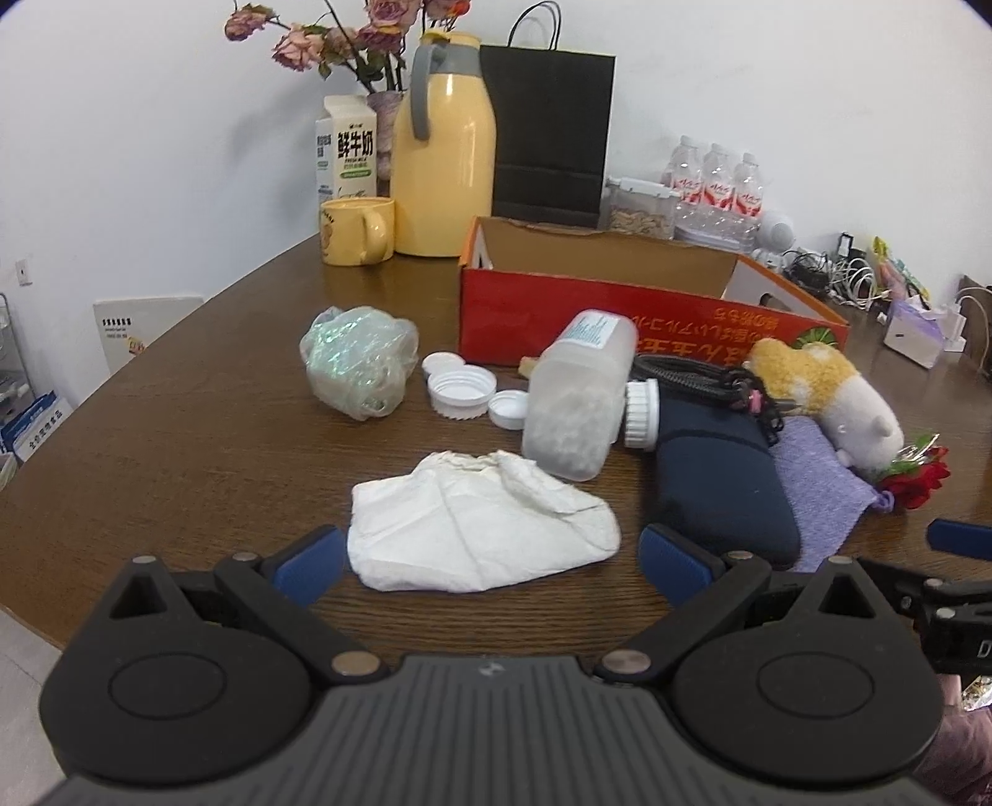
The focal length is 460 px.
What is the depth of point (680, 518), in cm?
17.7
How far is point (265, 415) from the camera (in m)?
0.26
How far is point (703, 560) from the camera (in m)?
0.10
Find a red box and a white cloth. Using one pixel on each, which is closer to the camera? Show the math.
Red box: at (704, 303), depth ≈ 29.6 cm
White cloth: at (466, 524), depth ≈ 19.0 cm
Compare the depths: 19.0 < 29.6
Closer to the camera: white cloth
